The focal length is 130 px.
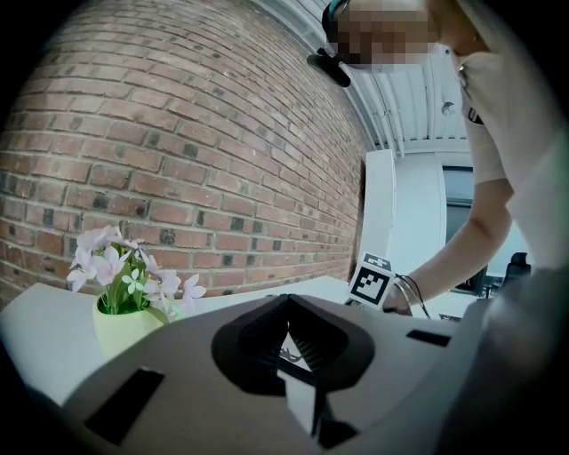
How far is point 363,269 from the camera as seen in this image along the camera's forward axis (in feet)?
0.637

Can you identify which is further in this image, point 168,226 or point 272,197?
point 272,197

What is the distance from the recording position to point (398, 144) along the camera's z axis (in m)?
1.456

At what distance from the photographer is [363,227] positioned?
1.100 metres

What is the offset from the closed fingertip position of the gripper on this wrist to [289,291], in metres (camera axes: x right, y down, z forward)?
(0.012, 0.197, 0.384)

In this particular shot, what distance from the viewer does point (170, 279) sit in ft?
0.536

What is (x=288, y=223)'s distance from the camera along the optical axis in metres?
0.561

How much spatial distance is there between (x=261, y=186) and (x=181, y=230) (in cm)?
28.8

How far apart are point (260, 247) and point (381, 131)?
7.294ft

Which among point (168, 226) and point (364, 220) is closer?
point (168, 226)

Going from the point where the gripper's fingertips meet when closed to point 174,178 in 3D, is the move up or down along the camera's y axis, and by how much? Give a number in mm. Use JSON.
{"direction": "up", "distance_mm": 178}

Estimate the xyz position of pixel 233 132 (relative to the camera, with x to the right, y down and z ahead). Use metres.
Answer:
(-0.162, -0.301, 0.358)

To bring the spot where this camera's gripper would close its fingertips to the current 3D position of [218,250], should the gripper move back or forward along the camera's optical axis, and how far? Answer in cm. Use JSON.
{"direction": "forward", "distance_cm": 26.0}

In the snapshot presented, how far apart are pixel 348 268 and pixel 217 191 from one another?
1.235m

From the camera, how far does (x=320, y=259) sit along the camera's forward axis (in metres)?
0.768

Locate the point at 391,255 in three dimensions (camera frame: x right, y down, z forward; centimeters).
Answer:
(164.4, 43.4, 170.9)

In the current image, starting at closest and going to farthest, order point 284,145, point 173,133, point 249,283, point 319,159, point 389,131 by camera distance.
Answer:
point 173,133 → point 249,283 → point 284,145 → point 319,159 → point 389,131

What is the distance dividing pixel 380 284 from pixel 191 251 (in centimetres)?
42.7

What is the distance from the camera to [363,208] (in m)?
1.304

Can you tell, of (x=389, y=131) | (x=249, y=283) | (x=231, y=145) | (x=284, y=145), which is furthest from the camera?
(x=389, y=131)

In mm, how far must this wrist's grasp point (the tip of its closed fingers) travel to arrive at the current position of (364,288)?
151

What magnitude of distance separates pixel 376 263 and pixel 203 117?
55.1 cm

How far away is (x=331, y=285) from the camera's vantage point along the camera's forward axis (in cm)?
61.3

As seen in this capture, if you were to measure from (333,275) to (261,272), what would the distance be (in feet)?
2.191

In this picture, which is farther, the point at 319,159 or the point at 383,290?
the point at 319,159

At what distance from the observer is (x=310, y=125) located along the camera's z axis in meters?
0.612

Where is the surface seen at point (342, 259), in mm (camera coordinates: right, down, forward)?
(473, 259, 1019)
